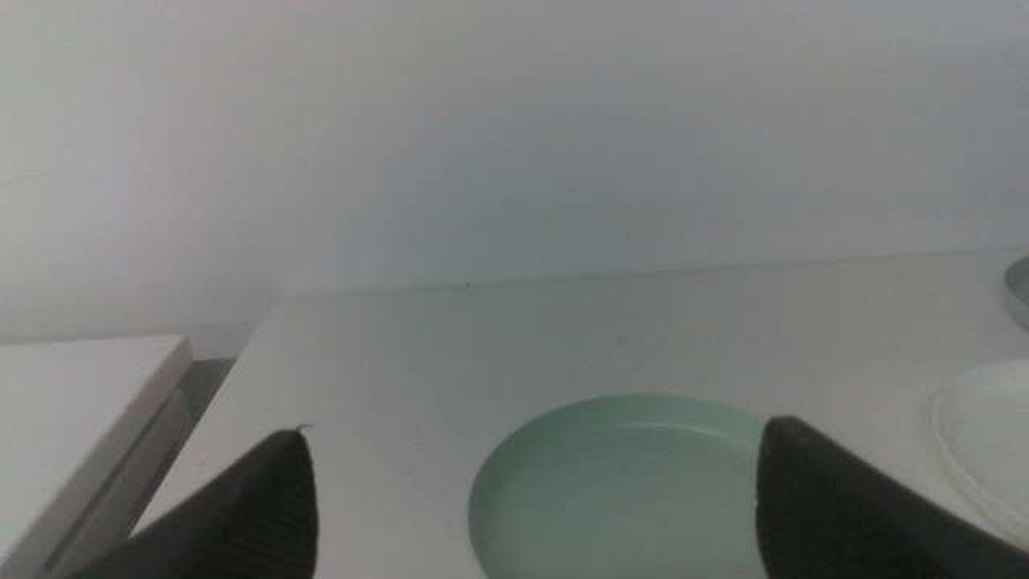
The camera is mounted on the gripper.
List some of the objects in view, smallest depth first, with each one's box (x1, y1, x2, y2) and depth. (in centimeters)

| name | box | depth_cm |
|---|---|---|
| light green plate | [469, 396, 765, 579] | 39.9 |
| white plate | [933, 360, 1029, 547] | 43.0 |
| gray metal bowl | [1005, 257, 1029, 328] | 60.2 |

